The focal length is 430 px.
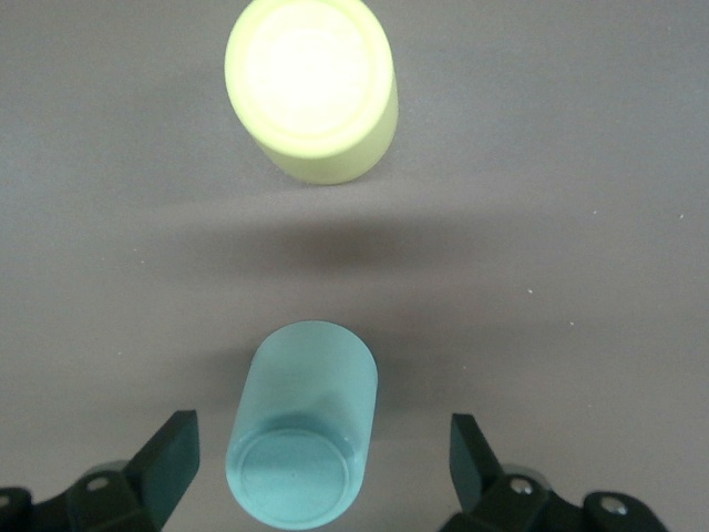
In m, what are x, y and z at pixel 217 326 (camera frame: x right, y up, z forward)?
(-0.079, -0.033, 0.243)

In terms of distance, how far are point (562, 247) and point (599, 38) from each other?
107mm

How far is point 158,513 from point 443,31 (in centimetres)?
23.2

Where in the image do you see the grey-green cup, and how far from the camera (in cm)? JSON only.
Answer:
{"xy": [305, 438], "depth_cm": 16.4}

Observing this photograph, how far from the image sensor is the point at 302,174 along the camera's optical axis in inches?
7.72

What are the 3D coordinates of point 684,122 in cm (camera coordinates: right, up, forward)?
(17.1, 7.6, 22.3)

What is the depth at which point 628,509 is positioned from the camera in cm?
9.3

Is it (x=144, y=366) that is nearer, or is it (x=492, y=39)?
(x=492, y=39)

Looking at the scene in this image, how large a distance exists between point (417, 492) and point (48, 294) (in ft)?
0.81

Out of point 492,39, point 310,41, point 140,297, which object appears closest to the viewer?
point 310,41

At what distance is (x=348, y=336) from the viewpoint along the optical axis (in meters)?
0.24

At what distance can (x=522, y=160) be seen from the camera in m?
0.23

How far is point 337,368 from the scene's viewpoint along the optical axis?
203mm

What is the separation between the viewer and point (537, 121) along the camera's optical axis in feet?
0.73

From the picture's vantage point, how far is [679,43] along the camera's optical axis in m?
0.21

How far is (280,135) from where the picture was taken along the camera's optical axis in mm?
144

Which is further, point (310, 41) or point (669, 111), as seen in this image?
point (669, 111)

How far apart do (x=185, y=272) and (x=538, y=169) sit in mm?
200
